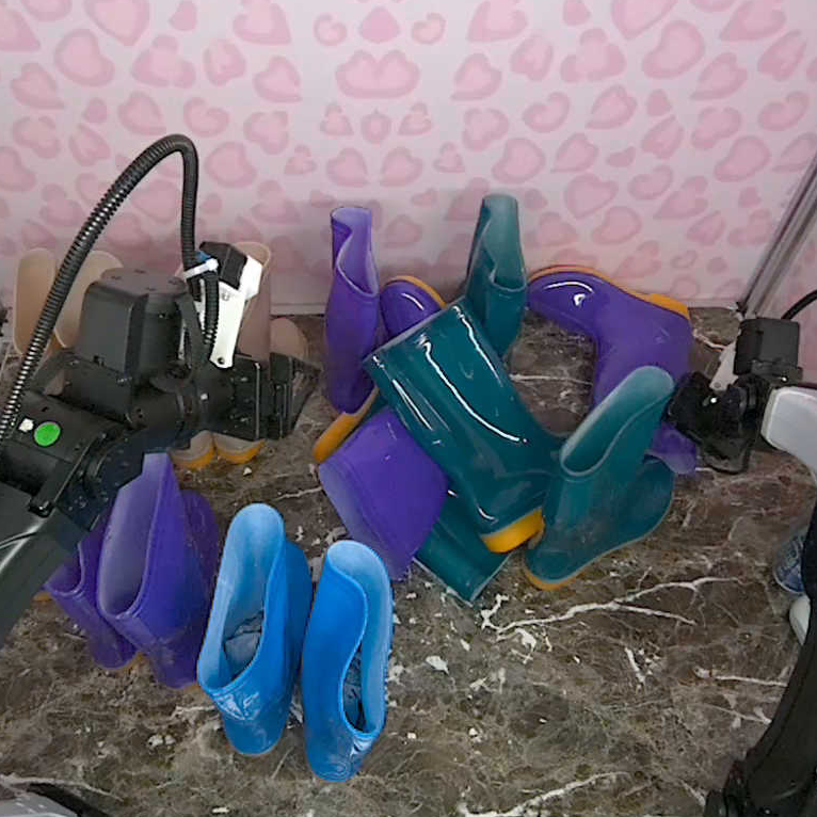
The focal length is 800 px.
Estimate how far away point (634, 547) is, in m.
0.971
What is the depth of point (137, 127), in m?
1.037
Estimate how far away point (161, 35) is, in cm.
94.9
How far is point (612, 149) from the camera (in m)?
1.070
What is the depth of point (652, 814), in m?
0.789
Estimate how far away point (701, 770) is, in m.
0.813
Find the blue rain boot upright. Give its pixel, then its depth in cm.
(255, 564), 76.8 cm
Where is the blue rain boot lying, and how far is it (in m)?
(353, 607), 0.658 m
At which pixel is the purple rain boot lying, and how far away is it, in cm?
(363, 316), 90.7 cm
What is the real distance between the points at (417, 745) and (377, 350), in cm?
42.9
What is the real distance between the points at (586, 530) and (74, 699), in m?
0.604
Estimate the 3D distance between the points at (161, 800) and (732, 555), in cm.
70.8
